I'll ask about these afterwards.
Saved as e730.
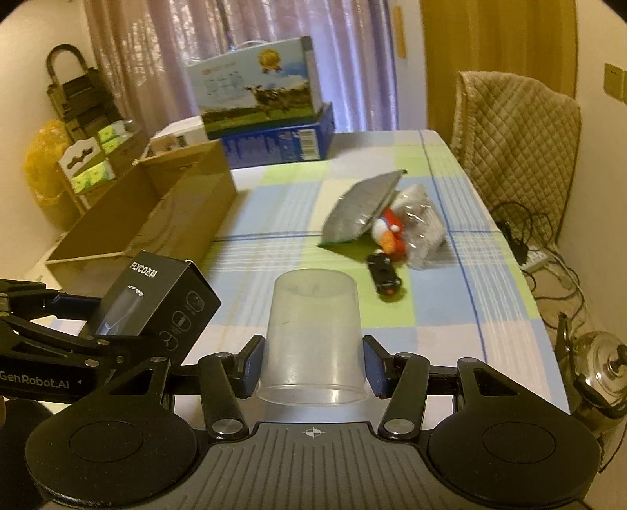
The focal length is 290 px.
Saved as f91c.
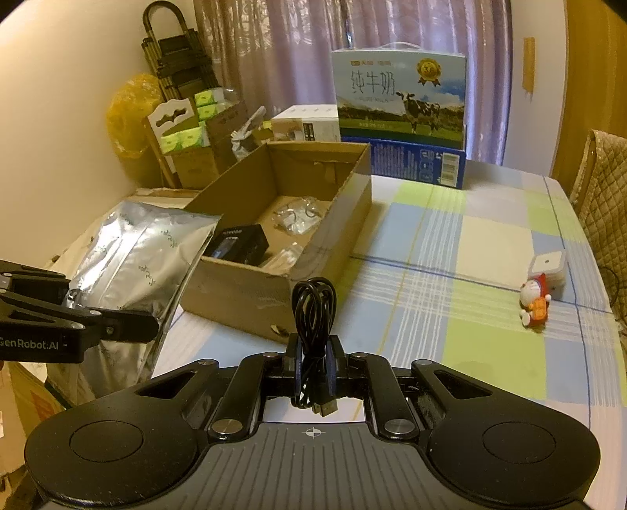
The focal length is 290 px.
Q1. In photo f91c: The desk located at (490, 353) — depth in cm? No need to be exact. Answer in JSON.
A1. {"estimate_cm": 30}

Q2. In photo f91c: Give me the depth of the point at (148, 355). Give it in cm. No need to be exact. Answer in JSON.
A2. {"estimate_cm": 17}

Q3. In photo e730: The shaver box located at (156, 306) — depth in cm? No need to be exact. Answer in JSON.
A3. {"estimate_cm": 16}

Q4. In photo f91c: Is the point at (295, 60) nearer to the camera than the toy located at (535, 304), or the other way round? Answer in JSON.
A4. {"estimate": "toy located at (535, 304)"}

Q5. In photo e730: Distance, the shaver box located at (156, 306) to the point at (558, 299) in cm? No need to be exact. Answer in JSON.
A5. {"estimate_cm": 91}

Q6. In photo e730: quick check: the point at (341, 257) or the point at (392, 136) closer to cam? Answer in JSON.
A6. {"estimate": "point at (341, 257)"}

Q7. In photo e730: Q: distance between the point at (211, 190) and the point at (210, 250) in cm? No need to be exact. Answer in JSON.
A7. {"estimate_cm": 10}

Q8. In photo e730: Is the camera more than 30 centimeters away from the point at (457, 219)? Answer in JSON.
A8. {"estimate": true}

